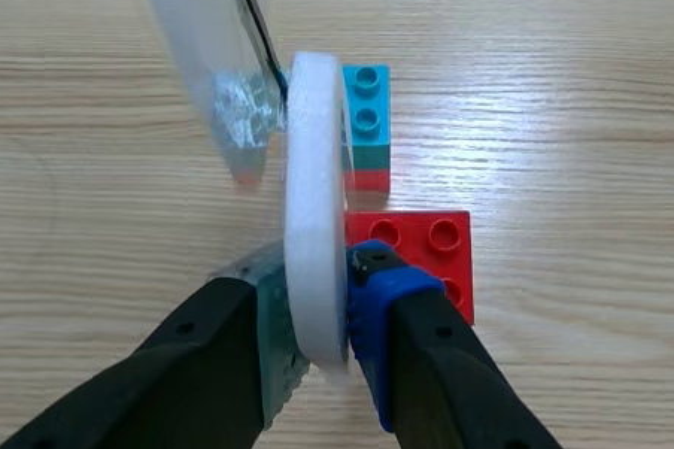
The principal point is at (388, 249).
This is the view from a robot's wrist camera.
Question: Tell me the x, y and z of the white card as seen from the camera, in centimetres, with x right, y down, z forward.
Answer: (-1.2, -1.1, 9.5)

